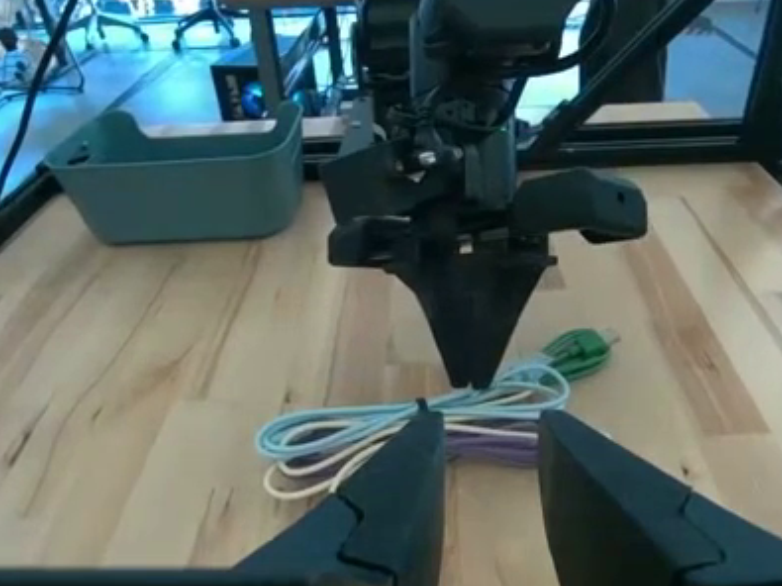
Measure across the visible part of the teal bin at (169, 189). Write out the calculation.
Real span ~ 20.3 cm
Edges: (59, 181), (302, 168)
Span in the image = sqrt((302 - 59)**2 + (181 - 168)**2) = 243 px
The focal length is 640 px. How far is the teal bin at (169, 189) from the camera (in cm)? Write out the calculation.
Distance = focal length * real span / span in the image = 640 * 20.3 / 243 = 53.5 cm
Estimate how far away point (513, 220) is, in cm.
30.1
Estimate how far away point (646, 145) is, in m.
0.661
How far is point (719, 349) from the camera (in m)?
0.426
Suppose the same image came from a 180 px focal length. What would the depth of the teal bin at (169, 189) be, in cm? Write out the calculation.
Distance = focal length * real span / span in the image = 180 * 20.3 / 243 = 15.0 cm
